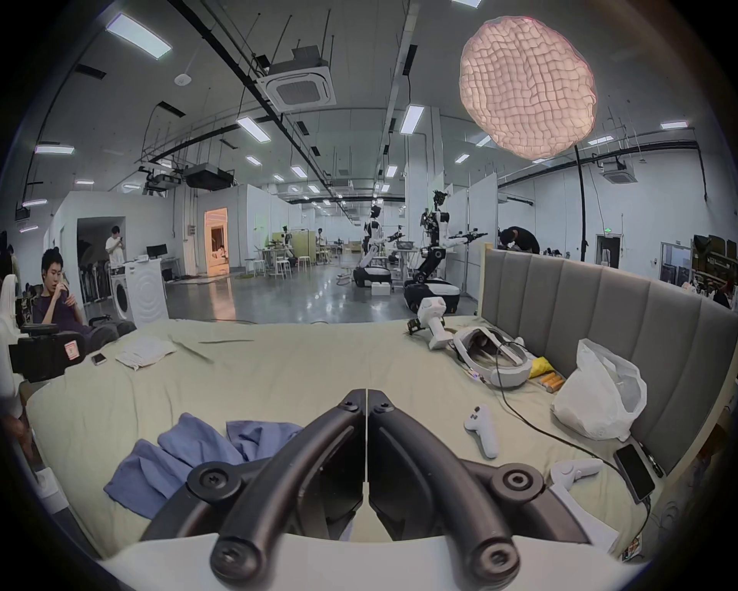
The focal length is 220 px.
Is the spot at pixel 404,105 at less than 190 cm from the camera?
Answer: nope
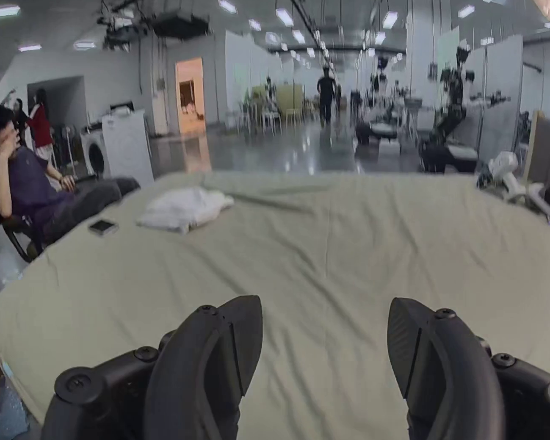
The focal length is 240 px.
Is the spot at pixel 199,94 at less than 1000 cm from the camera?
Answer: yep
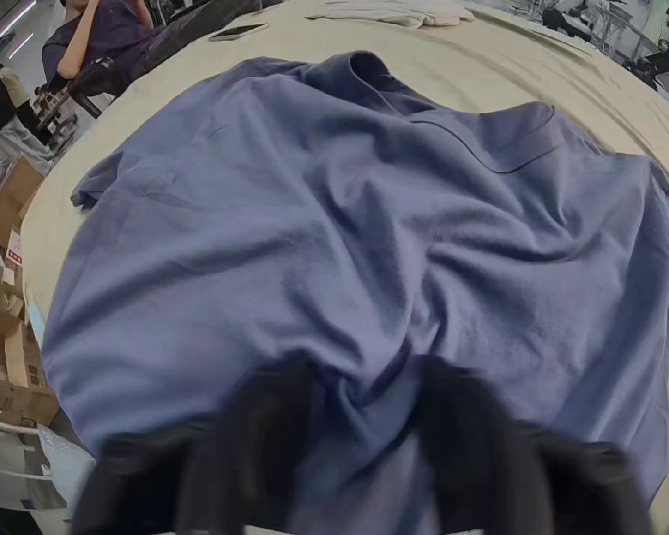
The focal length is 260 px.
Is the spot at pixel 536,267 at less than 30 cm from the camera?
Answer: yep
